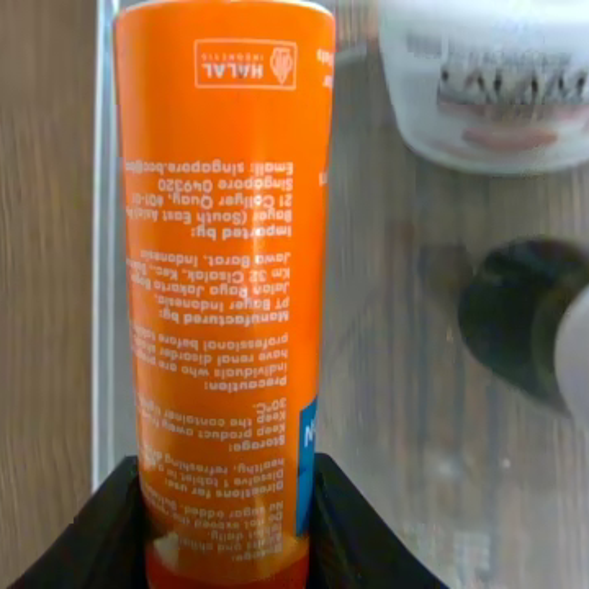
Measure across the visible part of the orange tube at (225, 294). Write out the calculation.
True size ≈ 2.6 cm
Opposite edges: (130, 294), (321, 294)
Size in the image = 321 - 130 = 191 px
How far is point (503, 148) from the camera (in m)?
0.143
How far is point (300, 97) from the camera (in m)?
0.063
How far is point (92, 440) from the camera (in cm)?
23.5
